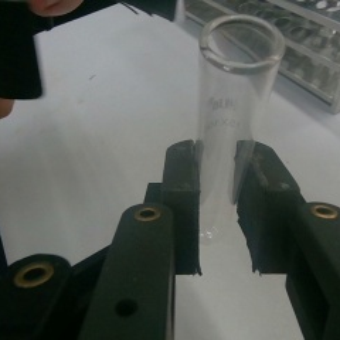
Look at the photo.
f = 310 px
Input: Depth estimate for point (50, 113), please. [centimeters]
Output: 32.2
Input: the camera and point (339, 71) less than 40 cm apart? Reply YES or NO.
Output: YES.
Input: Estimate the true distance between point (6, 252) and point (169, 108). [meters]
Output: 0.178
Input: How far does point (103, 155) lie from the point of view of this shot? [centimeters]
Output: 27.3
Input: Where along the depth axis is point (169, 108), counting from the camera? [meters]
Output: 0.295
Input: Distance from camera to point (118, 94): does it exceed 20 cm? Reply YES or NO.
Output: YES.
